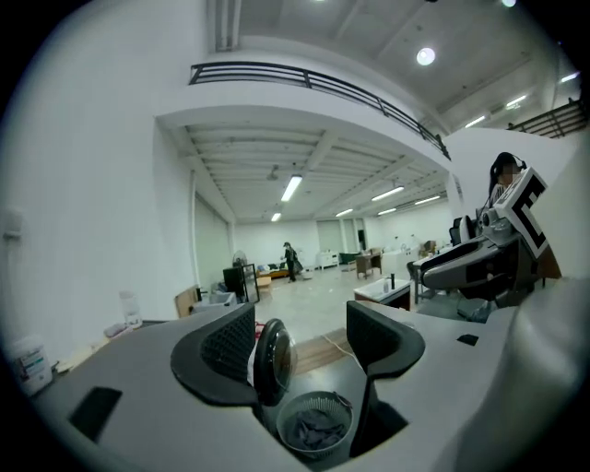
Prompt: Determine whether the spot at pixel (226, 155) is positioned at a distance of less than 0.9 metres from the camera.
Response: No.

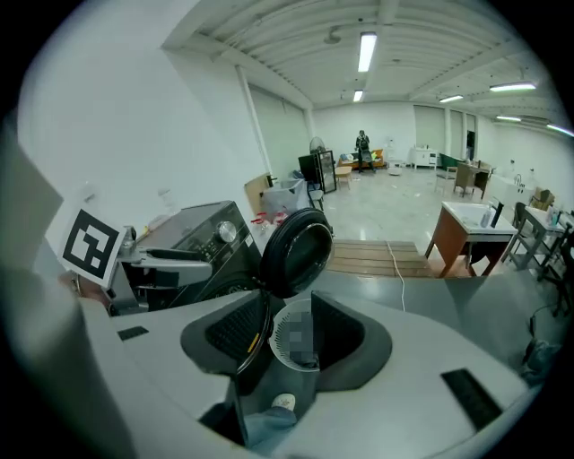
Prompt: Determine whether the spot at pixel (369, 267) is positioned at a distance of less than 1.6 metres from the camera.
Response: Yes.

